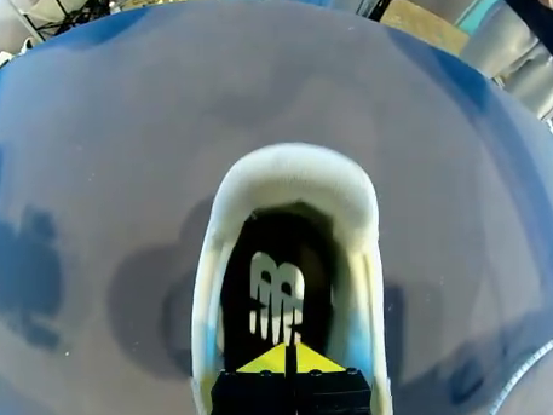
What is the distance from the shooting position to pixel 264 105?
19.4 cm

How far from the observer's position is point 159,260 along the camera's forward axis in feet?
0.549

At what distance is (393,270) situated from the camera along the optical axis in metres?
0.174

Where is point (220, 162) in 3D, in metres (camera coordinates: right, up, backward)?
(-0.041, 0.033, -0.183)

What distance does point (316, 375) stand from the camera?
72 millimetres

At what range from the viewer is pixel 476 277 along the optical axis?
17.7cm

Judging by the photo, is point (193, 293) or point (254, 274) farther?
point (193, 293)

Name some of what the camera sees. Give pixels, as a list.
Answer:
- shoe (292, 168)

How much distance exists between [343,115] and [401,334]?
182 millimetres

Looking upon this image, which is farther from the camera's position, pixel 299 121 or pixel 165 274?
pixel 299 121

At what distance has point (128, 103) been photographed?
0.625ft

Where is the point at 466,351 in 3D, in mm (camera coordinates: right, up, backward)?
(180, -129, -163)

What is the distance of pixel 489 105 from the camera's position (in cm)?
21.8

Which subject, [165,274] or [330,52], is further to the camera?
[330,52]

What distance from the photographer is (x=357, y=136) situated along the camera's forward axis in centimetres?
19.3

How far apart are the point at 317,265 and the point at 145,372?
0.523ft

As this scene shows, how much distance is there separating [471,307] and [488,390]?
123 mm

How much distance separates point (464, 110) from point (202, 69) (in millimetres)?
265
